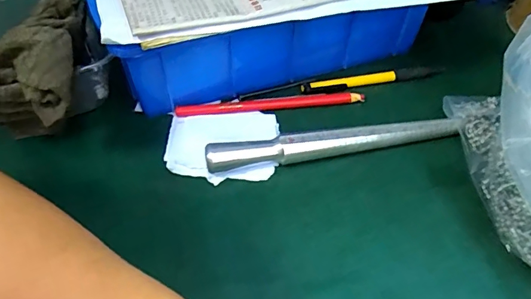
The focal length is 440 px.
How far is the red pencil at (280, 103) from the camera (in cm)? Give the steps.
Opposite edges: (174, 112), (364, 95)
Actual size parallel to the image plane: about 16.8 cm
Size in the image = sqrt((364 - 174)^2 + (112 - 95)^2) = 191 px
Depth = focal length * actual size / size in the image = 440 * 16.8 / 191 = 38.7 cm
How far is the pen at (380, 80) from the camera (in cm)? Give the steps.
Opposite edges: (300, 90), (444, 69)
Actual size parallel to the image plane: about 13.6 cm
Size in the image = sqrt((444 - 300)^2 + (90 - 69)^2) = 146 px
Depth = focal length * actual size / size in the image = 440 * 13.6 / 146 = 41.0 cm
